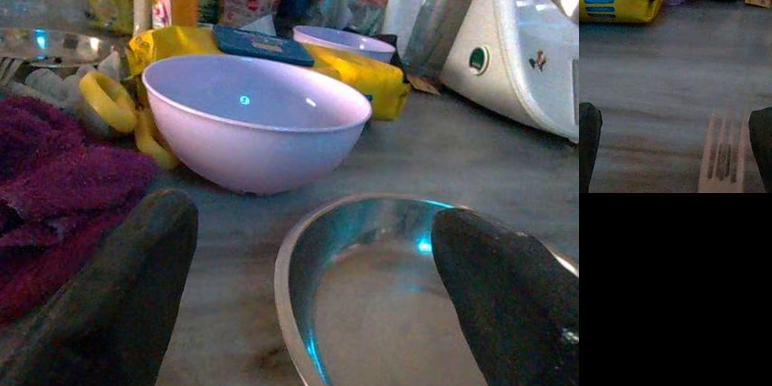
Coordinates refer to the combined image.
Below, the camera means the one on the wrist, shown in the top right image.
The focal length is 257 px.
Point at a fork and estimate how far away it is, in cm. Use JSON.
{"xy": [721, 175], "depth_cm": 13.7}
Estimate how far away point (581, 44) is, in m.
0.284
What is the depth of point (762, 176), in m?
0.089
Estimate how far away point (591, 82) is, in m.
0.215
